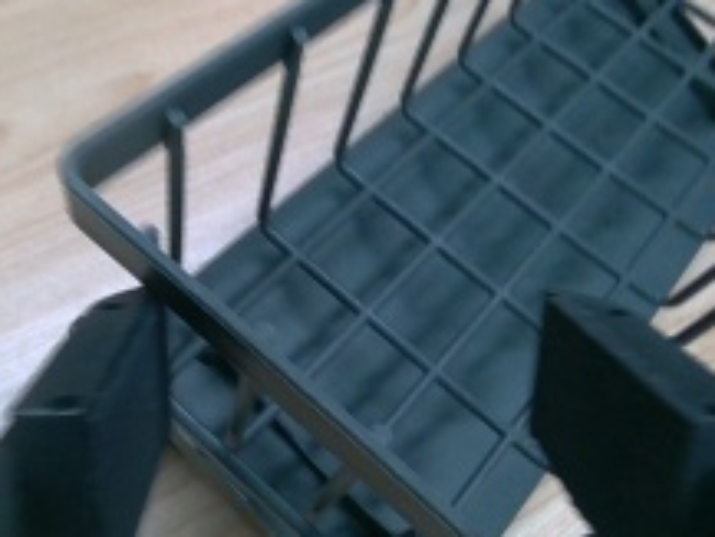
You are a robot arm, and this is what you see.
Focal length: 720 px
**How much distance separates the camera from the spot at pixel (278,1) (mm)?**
Approximately 269 mm

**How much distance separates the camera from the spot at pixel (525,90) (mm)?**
Approximately 231 mm

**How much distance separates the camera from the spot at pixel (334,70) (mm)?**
Approximately 254 mm

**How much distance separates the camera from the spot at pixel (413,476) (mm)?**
Approximately 83 mm

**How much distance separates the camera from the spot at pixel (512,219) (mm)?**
Approximately 205 mm

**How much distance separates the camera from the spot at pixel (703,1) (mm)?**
Approximately 325 mm

